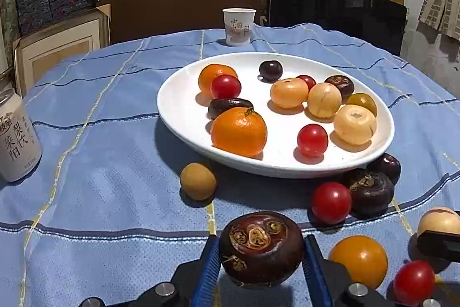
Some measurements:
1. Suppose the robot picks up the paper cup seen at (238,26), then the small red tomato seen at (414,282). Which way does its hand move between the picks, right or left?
right
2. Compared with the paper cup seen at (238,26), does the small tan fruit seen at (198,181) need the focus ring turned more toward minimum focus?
yes
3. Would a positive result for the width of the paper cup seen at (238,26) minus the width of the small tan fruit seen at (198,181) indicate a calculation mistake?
no
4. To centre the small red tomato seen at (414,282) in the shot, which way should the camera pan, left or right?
right
